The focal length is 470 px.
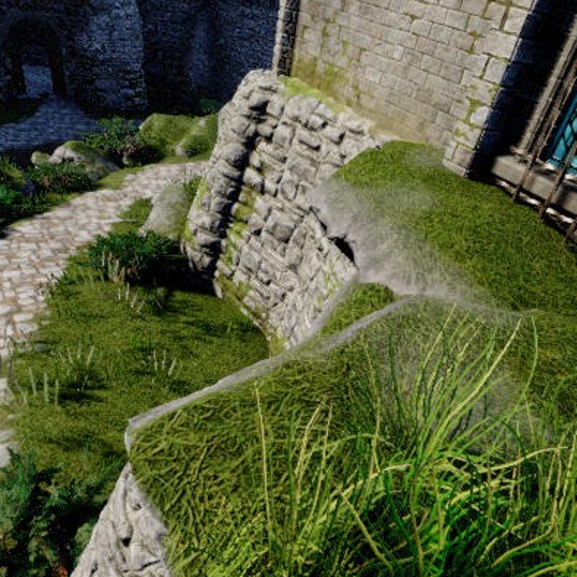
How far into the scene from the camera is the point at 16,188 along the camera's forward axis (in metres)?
14.8

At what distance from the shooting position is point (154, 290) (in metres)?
10.4

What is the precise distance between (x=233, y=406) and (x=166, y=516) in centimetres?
65

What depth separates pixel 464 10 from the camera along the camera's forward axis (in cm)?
628

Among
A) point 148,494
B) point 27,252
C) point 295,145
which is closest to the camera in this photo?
point 148,494

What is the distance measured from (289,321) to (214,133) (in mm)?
16050

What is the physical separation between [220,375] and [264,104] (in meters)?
5.15

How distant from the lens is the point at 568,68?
5305 mm

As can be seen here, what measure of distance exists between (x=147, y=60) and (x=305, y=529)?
38.4 meters

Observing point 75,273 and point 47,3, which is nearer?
point 75,273

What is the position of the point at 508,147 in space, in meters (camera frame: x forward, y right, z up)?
(6.03, 2.81, 1.75)

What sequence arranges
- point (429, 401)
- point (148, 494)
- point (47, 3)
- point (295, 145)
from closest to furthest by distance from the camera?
point (148, 494)
point (429, 401)
point (295, 145)
point (47, 3)

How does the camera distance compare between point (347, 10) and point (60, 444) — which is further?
point (347, 10)

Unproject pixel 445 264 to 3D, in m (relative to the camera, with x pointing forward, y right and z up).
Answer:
(4.42, 1.50, 0.21)

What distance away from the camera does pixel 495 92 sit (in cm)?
563

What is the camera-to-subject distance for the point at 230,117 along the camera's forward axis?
9.89 meters

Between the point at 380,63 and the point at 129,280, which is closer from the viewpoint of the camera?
the point at 380,63

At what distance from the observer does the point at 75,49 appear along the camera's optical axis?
101 feet

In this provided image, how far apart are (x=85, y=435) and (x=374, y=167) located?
562cm

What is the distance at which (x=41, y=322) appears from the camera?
8956mm

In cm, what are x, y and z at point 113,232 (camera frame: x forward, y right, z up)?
(1331, -473, 144)

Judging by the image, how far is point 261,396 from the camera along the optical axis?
2495 mm

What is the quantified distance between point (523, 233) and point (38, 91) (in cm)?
3448
